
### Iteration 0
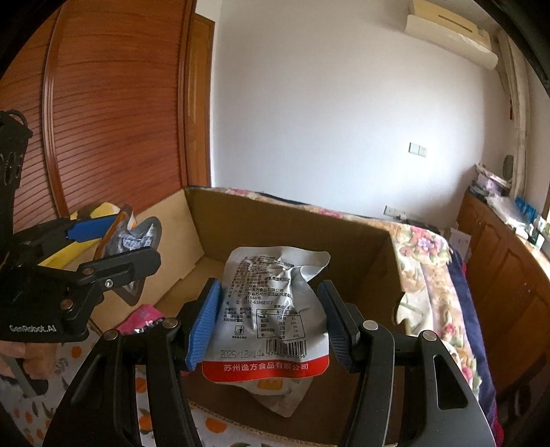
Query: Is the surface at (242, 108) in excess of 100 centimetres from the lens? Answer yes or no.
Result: yes

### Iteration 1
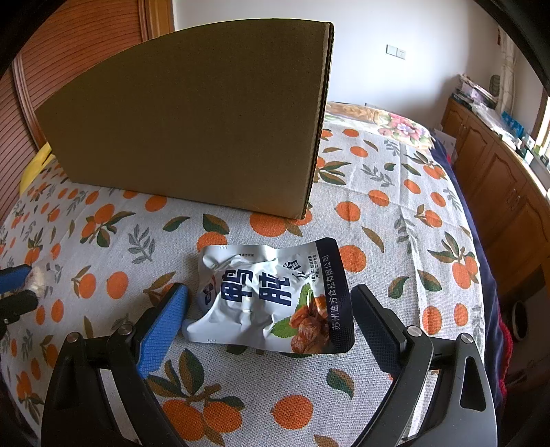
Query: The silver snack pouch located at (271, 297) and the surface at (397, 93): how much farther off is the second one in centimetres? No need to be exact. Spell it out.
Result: one hundred nineteen centimetres

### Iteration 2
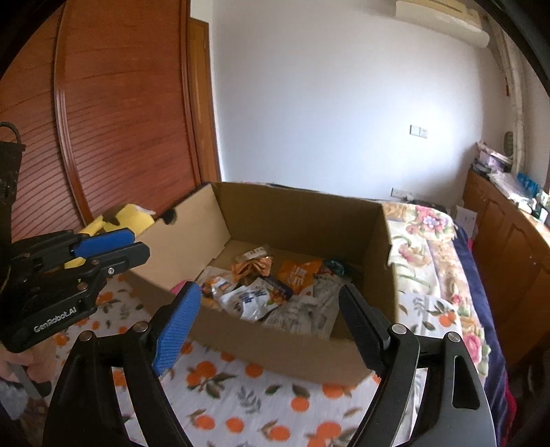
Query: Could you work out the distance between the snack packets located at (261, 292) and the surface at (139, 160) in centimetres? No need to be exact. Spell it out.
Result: eighty-four centimetres
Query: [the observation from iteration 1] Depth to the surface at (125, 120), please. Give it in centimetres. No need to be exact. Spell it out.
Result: ten centimetres
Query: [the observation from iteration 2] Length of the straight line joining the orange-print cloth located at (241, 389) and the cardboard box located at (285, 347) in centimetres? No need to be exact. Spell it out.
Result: eleven centimetres
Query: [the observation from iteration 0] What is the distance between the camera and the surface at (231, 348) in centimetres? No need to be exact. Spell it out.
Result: nine centimetres
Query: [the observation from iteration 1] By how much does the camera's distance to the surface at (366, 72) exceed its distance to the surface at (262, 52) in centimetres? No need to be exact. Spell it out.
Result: one hundred nineteen centimetres
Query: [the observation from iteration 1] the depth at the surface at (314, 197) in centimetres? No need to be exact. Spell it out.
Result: sixteen centimetres
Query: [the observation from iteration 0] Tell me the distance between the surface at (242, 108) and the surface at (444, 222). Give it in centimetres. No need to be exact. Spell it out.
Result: two hundred nineteen centimetres
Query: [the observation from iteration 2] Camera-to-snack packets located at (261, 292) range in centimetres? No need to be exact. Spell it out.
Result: twenty-eight centimetres
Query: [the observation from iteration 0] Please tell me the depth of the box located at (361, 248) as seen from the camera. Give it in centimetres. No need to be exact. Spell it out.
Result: twenty-five centimetres
